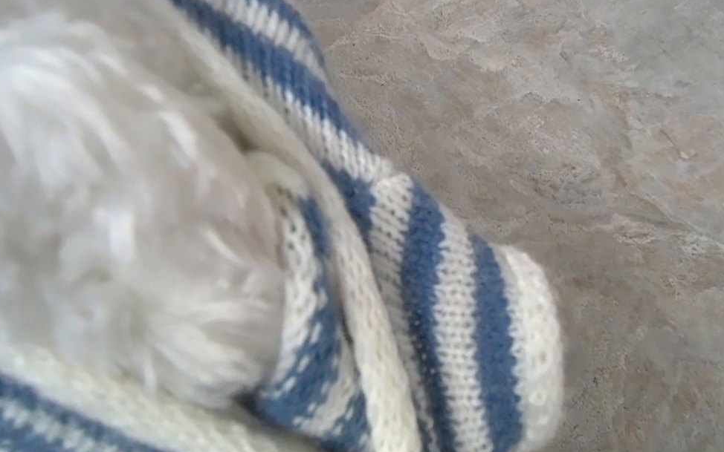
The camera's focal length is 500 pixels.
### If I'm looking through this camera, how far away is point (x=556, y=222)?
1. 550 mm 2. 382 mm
2.

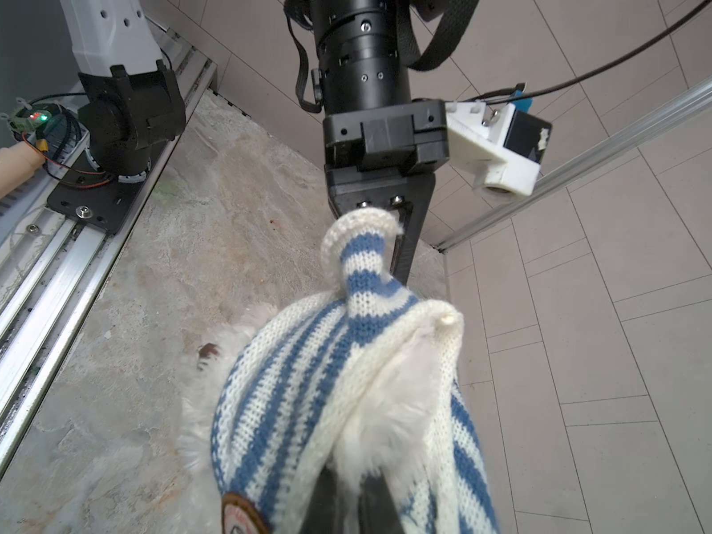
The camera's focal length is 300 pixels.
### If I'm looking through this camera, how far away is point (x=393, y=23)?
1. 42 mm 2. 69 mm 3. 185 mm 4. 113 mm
3.

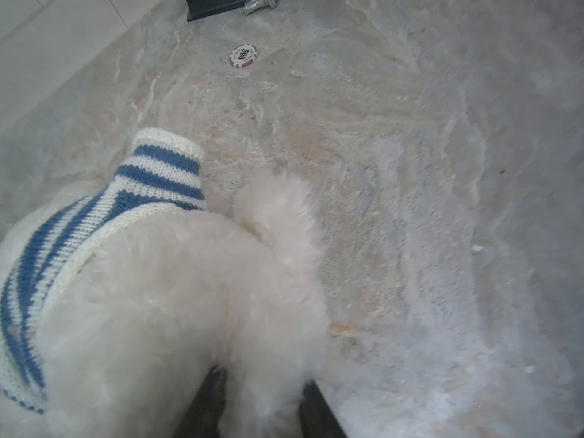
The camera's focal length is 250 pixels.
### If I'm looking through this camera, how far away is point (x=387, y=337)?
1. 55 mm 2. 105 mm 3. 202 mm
3.

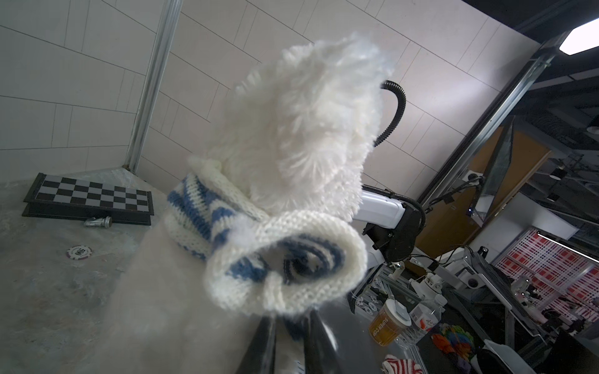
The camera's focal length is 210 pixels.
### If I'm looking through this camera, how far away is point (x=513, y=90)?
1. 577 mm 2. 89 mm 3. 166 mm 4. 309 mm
1.

